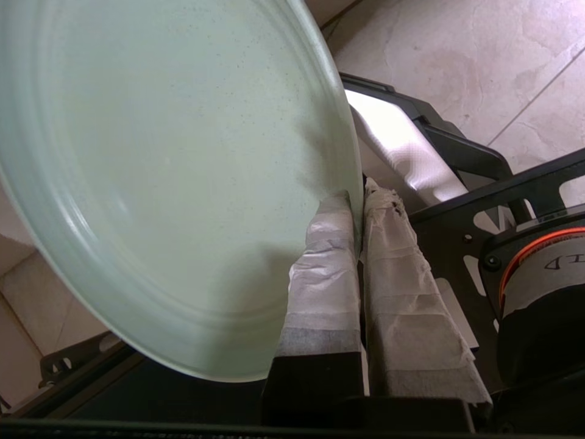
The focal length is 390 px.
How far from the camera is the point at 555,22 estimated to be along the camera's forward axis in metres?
0.53

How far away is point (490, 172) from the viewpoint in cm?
42.6

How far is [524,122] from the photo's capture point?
0.59 metres

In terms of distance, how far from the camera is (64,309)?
1628mm

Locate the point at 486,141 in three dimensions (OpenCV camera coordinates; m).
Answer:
(0.324, -0.130, 0.628)

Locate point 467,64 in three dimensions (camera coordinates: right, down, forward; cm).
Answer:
(27.8, -24.7, 60.1)

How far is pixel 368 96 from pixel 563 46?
326 millimetres

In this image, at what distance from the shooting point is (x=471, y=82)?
60.7 cm

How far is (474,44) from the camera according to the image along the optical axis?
1.921ft

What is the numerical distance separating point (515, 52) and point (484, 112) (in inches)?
3.75

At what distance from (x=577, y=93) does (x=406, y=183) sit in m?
0.33

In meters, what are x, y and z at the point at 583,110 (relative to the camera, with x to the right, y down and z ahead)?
(0.436, -0.164, 0.549)

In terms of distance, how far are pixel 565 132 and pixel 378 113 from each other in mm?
339

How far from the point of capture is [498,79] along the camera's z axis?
588 mm

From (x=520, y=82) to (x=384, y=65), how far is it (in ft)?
0.72

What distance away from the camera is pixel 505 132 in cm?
61.0

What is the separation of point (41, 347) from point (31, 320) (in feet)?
0.49

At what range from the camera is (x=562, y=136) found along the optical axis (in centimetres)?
57.5
